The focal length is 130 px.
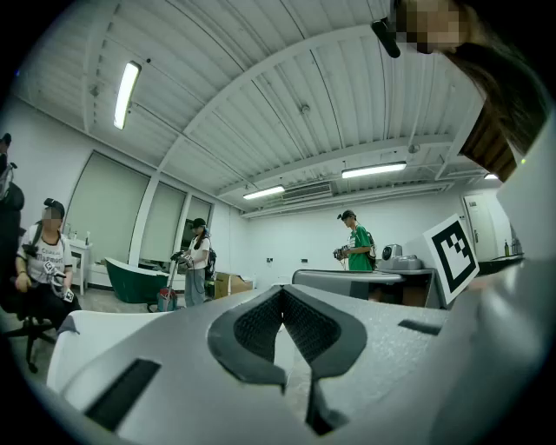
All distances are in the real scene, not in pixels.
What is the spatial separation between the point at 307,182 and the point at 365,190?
4.935 ft

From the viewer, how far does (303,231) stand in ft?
12.46

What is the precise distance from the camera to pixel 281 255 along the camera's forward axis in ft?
12.94

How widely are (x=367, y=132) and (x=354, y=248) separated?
181.7cm

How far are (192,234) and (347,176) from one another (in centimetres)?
388.8

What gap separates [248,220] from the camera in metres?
4.87

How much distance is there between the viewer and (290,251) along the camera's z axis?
3832 mm

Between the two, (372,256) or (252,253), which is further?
(252,253)

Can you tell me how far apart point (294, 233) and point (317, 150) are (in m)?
2.41

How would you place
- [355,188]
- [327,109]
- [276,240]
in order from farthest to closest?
1. [276,240]
2. [355,188]
3. [327,109]

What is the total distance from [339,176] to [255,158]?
1.81 metres

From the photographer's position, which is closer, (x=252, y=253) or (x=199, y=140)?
(x=199, y=140)

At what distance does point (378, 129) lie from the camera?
1.51 metres

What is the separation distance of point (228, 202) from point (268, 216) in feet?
4.72

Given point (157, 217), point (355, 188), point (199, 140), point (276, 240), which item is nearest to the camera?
point (199, 140)

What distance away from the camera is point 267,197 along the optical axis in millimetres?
4045

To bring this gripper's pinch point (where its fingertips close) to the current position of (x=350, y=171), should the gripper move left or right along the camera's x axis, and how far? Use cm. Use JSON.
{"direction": "right", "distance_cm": 127.0}

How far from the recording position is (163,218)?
2.58m

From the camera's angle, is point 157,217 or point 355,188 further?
point 355,188

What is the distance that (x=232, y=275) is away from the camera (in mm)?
2678

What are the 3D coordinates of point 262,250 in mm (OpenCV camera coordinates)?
(-535, 948, 4269)

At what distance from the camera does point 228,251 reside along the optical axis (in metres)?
3.97

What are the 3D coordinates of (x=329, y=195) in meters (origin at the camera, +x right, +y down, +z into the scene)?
(1.278, -0.662, 3.153)

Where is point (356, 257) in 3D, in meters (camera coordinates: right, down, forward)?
(0.989, 0.453, 1.503)

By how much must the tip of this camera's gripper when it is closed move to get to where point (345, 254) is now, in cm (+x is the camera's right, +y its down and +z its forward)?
(84.1, 35.7, 144.3)

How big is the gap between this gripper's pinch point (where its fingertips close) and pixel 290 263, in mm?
3831

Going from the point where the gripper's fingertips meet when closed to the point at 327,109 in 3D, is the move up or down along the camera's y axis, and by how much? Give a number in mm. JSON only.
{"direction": "up", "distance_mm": 1578}
